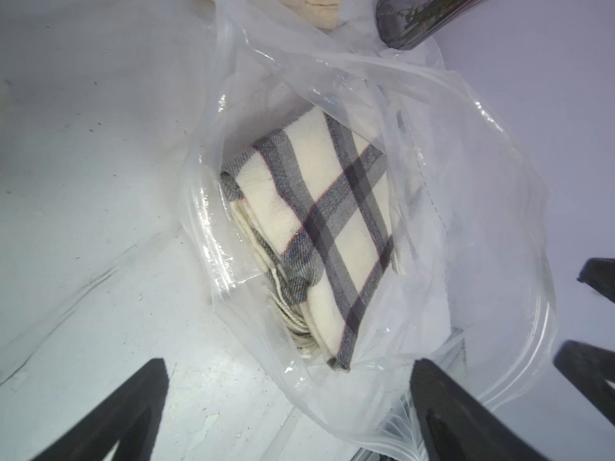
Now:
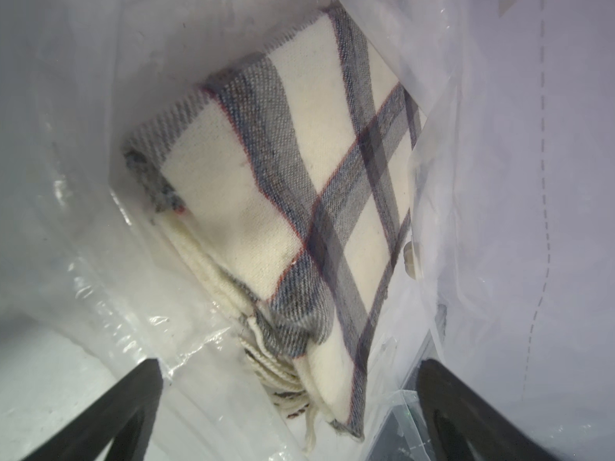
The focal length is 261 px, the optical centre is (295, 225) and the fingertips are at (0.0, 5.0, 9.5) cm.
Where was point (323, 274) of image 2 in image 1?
[316, 246]
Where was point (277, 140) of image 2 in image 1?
[288, 170]
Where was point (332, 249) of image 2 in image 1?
[325, 236]
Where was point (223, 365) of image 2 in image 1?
[257, 301]
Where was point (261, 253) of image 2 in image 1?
[278, 225]
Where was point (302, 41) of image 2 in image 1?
[302, 120]
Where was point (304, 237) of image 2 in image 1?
[303, 221]
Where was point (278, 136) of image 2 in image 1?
[289, 167]
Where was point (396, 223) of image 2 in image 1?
[384, 233]
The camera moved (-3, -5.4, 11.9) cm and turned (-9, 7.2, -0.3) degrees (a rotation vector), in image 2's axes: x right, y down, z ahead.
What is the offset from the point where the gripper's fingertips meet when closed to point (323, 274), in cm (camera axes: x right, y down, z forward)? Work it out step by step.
Same point in image 1: (316, 246)
Lens distortion: small
Corrected for the turn = (316, 246) rotated by (9, -7.2, 0.3) degrees = (283, 205)
Disparity in y = 205 − 274 = -69 px
Pixels from centre = 205 − 225 = -20 px
Depth = (focal length × move down − pixels from centre × move ahead) / disparity = (261 × (-5.4) − (-20) × 11.9) / (-69) = (-1409.4 − (-238)) / (-69) = -1171.4 / (-69) = 17.0 cm
Right of the camera ≈ 1.8 cm
Down from the camera ≈ 3.0 cm
From the fingertips = (right, down, depth) − fingertips = (1.8, 3.0, 17.0) − (0.0, 5.0, 9.5) = (1.8, -2.0, 7.5) cm
If I closed now, would that point be between the fingertips? no
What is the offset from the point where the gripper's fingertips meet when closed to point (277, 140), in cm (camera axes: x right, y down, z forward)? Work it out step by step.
Same point in image 1: (288, 170)
Lens distortion: small
Corrected for the turn = (288, 170) rotated by (9, -7.2, 0.3) degrees = (254, 124)
Disparity in x = 254 − 277 = -23 px
Pixels from centre = 254 − 295 = -41 px
Depth = (focal length × move right − pixels from centre × move ahead) / disparity = (261 × (-3) − (-41) × 11.9) / (-23) = (-783 − (-487.9)) / (-23) = -295.1 / (-23) = 12.8 cm
Right of the camera ≈ -0.9 cm
Down from the camera ≈ -3.9 cm
From the fingertips = (right, down, depth) − fingertips = (-0.9, -3.9, 12.8) − (0.0, 5.0, 9.5) = (-0.9, -8.9, 3.3) cm
If I closed now, would that point be between the fingertips? no
